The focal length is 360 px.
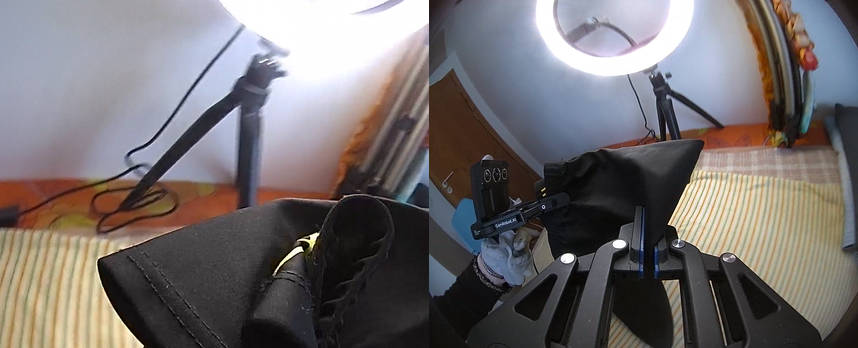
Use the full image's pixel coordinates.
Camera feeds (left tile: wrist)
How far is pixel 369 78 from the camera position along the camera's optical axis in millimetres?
395

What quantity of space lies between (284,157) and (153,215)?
183mm

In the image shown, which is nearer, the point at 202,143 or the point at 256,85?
the point at 256,85

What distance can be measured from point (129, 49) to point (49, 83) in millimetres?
84

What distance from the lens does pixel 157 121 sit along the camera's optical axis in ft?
1.231

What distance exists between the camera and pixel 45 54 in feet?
0.978

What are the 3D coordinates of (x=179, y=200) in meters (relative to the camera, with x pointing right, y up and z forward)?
(-0.039, -0.029, 0.402)

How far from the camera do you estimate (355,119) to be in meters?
0.427

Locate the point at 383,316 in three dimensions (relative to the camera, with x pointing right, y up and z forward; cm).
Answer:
(7.5, -6.3, 13.8)

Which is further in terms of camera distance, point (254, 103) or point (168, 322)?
point (254, 103)

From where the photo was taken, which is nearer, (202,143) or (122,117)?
(122,117)

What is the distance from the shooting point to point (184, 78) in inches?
13.87

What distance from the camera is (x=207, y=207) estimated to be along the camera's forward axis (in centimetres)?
40.3

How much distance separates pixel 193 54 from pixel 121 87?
0.076 metres

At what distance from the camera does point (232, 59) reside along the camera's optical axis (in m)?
0.352

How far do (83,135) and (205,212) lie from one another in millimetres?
159

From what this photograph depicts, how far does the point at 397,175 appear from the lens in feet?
1.311
